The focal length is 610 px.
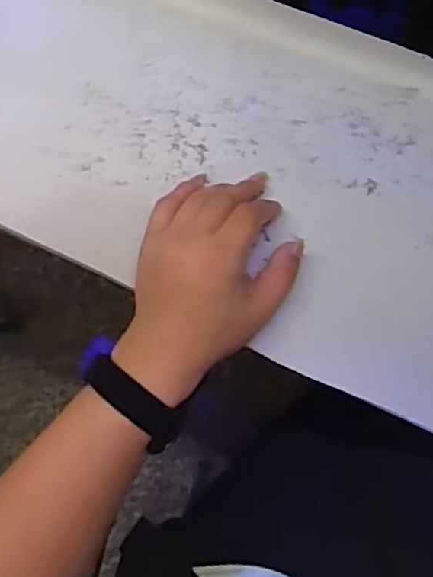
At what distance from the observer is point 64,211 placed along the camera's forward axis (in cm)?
48.5

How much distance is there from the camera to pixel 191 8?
494mm

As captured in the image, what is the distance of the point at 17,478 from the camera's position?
1.432 ft

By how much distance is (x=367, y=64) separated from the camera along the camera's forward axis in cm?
47.2

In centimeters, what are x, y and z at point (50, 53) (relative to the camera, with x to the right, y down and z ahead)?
(-14.3, -20.5, 50.5)

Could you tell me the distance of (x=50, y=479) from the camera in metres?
0.43

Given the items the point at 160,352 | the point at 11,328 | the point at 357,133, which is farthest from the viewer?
the point at 11,328

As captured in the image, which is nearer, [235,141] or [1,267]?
[235,141]

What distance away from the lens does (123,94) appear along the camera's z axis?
0.49 meters

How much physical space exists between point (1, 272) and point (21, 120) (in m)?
0.89

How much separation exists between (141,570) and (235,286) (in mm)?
309

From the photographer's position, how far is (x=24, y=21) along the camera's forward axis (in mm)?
511

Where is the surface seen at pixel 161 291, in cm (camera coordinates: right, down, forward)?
(-3.5, -0.3, 42.3)

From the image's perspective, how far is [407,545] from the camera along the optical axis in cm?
59.6

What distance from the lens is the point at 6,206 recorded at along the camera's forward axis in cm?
48.9

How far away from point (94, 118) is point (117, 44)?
0.07 m

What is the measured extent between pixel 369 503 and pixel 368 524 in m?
0.02

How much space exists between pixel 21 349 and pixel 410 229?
3.413 feet

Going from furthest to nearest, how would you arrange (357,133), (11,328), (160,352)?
(11,328)
(357,133)
(160,352)

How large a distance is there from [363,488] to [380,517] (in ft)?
0.09

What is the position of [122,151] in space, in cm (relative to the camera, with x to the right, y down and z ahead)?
(-7.5, -11.4, 48.6)

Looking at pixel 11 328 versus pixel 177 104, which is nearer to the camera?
pixel 177 104
